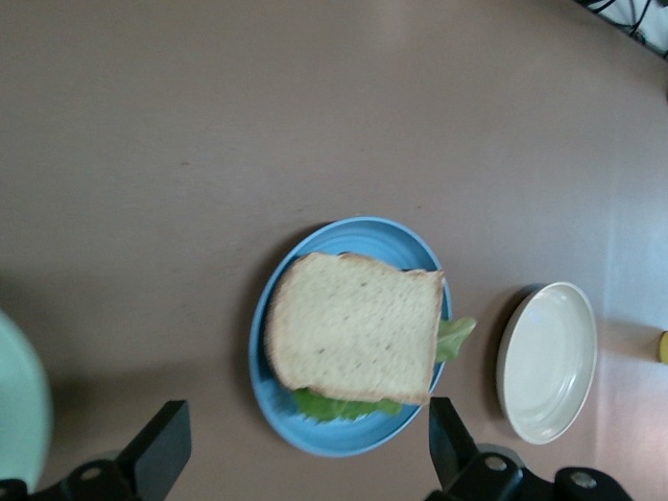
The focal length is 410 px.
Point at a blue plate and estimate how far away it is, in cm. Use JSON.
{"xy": [381, 239], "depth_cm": 35.8}
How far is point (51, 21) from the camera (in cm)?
23.6
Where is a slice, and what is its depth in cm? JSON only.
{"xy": [351, 331], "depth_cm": 32.6}
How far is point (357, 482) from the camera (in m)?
0.38
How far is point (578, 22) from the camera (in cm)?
53.3
